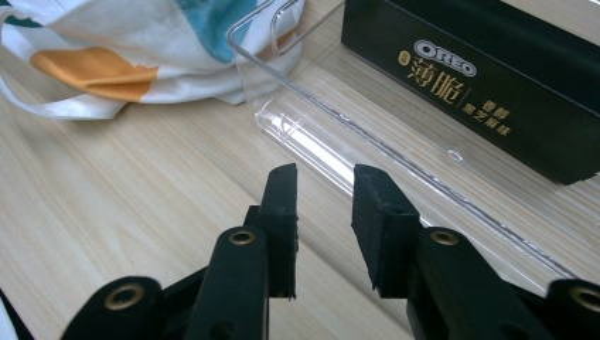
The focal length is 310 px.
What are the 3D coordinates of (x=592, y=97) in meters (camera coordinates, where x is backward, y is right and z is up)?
(-0.156, 0.150, 0.037)

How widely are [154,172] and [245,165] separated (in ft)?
0.20

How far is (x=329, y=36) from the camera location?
0.858 feet

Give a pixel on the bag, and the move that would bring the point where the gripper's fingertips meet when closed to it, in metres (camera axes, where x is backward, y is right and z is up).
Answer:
(106, 43), offset (-0.086, -0.134, 0.089)

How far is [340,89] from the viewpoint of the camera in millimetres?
236

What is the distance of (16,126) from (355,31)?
263 mm

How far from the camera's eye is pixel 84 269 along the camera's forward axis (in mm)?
182

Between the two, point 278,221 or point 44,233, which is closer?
point 278,221

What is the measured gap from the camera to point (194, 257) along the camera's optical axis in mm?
184

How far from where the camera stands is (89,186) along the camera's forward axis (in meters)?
0.21

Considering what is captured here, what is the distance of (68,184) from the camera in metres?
0.21

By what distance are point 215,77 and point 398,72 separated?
0.433ft

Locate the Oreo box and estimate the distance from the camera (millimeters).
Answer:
[481, 85], 186 millimeters

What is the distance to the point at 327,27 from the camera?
0.875 ft

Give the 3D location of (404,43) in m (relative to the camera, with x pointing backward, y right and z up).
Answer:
(-0.205, 0.070, 0.084)

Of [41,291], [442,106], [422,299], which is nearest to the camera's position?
[422,299]

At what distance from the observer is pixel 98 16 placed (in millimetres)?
175

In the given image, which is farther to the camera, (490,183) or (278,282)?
(490,183)

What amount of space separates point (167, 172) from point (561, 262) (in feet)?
0.82
